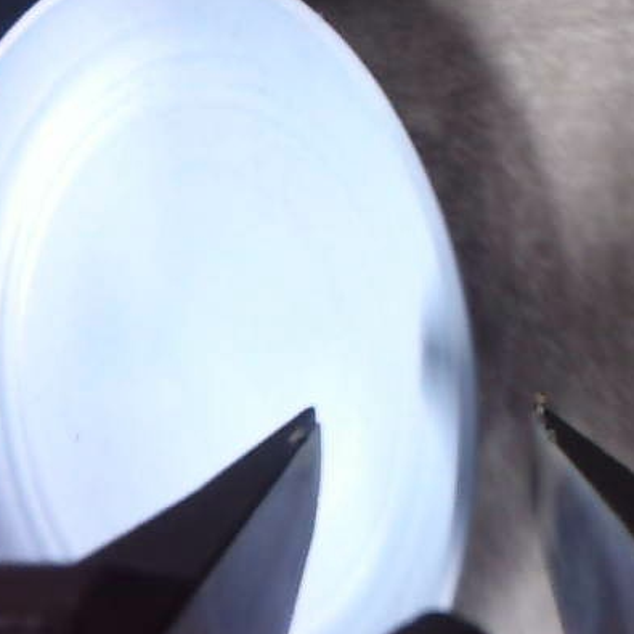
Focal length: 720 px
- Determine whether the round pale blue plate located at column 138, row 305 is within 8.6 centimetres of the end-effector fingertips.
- no
